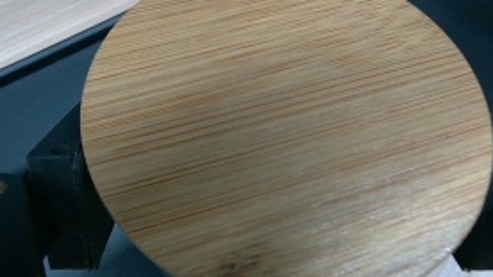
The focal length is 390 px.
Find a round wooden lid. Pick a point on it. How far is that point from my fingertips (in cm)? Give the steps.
Where the fingertips would meet: pixel (265, 112), depth ≈ 11.2 cm
Round wooden lid: pixel (286, 122), depth ≈ 7.4 cm
Forward = object depth - fingertip depth = 7.4 - 11.2 = -3.8 cm
Right of the fingertips ≈ 0.1 cm
Down from the fingertips ≈ 0.1 cm
Distance = sqrt(forward^2 + right^2 + down^2) = sqrt((-3.8)^2 + 0.1^2 + 0.1^2) = 3.8 cm
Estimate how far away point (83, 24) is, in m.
0.291
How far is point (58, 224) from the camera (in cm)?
7.6
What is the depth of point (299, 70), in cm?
8.0
